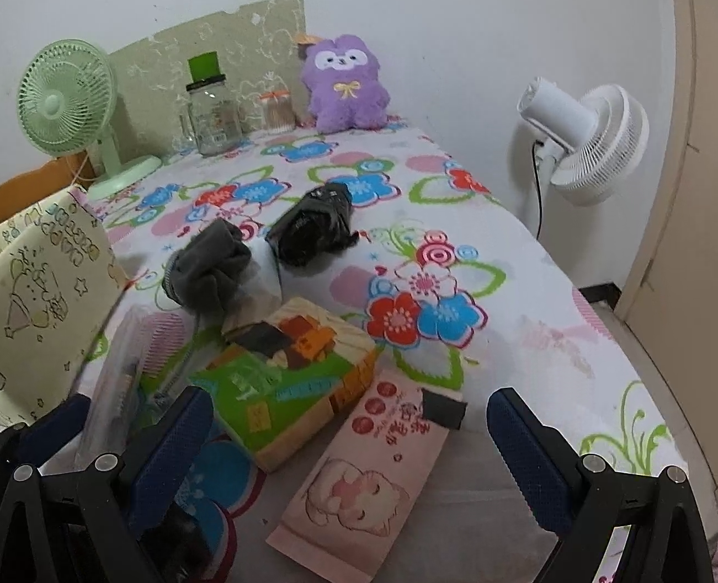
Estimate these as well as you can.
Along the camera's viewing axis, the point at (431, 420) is 13 centimeters out.
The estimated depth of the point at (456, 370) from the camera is 15 centimeters.
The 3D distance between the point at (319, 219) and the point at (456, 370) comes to 11 centimeters.
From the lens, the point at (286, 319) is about 16 centimeters away.
